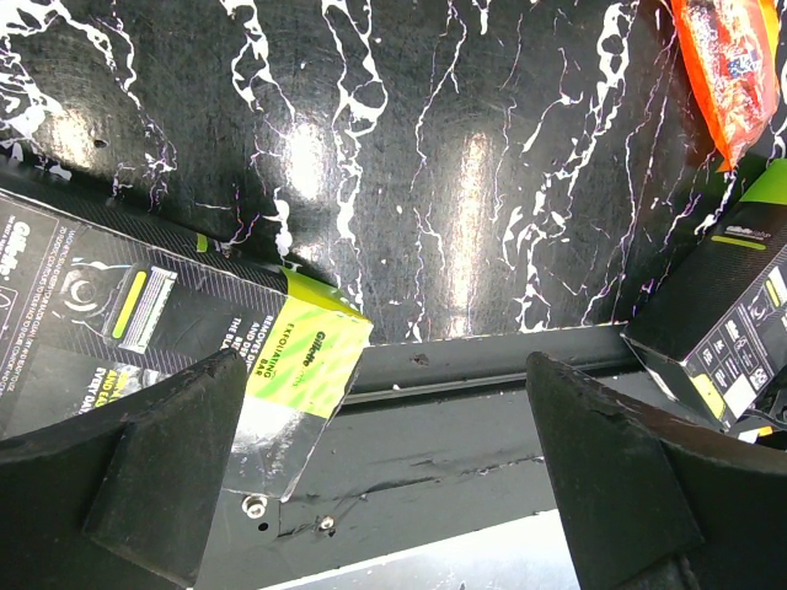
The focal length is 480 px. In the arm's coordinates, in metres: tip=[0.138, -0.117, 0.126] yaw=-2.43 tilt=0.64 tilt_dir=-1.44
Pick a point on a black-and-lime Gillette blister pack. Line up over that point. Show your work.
Black-and-lime Gillette blister pack: at (118, 295)
Where the gripper would land: (321, 282)
Gap right in the picture ~ -0.080 m
Gap up in the picture ~ 0.010 m (measured parallel to the ground, though from here the point appears below the landing spot)
Picture right, in the arm's axes = (cos(yaw), sin(yaw)) = (cos(-2.43), sin(-2.43)) = (-0.757, -0.653)
Picture up, in the arm's axes = (-sin(yaw), cos(yaw)) = (0.653, -0.757)
Move = gap right * picture right + gap up * picture up = -0.080 * (-0.757, -0.653) + 0.010 * (0.653, -0.757) = (0.067, 0.045) m
Target = tip + move = (0.138, -0.117) + (0.067, 0.045) = (0.205, -0.072) m
Distance to move = sqrt(0.067**2 + 0.045**2) = 0.081 m
Already lined up (within 0.02 m)? 0.081 >= 0.02, so no
